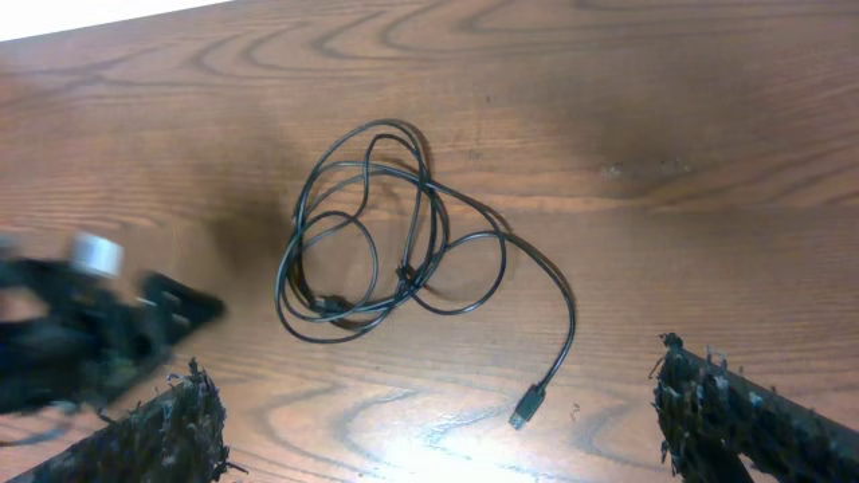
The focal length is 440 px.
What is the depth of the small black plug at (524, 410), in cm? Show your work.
Actual span ≈ 4.4 cm
Endpoints: (513, 425), (542, 388)
Span in pixels = √((542 - 513)² + (425 - 388)²) = 47 px
Distance = focal length · actual span / span in pixels = 440 · 4.4 / 47 = 41.2 cm
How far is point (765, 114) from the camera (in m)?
0.42
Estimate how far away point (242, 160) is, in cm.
56.0
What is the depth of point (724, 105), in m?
0.43
